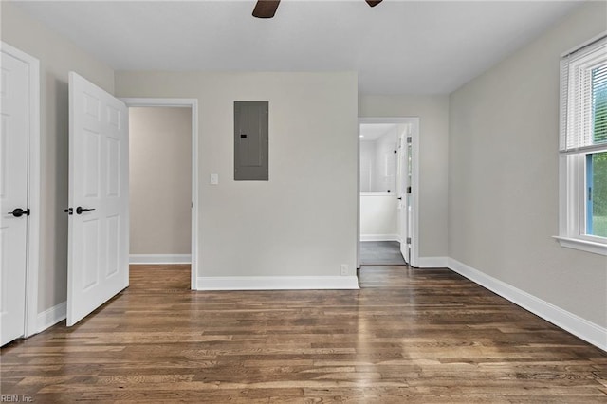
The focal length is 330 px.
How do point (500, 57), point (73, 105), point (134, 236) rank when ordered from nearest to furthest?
point (73, 105) < point (500, 57) < point (134, 236)

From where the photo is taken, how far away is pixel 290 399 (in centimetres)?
167

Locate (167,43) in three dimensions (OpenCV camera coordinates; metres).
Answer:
(-1.18, -1.38, 2.87)

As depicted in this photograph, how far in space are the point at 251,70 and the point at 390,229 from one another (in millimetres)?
4878

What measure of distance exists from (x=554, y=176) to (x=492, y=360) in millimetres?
1543

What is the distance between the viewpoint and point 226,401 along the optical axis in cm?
165

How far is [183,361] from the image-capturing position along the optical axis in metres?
2.04

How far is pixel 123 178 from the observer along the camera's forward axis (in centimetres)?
349

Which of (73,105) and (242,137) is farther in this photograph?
(242,137)

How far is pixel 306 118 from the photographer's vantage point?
11.7 ft

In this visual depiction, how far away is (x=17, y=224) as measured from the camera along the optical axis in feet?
7.55

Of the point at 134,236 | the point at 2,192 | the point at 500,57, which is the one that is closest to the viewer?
the point at 2,192

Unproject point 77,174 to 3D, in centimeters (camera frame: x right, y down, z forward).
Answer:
(-180, -22, 264)

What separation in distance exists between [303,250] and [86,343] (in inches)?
80.0

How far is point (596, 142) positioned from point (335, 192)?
2153mm

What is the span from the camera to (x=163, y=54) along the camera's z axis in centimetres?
310

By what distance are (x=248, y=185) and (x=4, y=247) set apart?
2023 millimetres

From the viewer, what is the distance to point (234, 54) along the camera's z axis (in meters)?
3.10

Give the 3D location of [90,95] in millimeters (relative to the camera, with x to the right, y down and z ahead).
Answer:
(-1828, -916, 2840)

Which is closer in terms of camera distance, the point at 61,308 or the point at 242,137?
the point at 61,308

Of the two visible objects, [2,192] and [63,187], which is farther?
[63,187]

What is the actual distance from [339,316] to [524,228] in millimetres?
1839

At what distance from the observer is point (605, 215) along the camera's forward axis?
2275mm
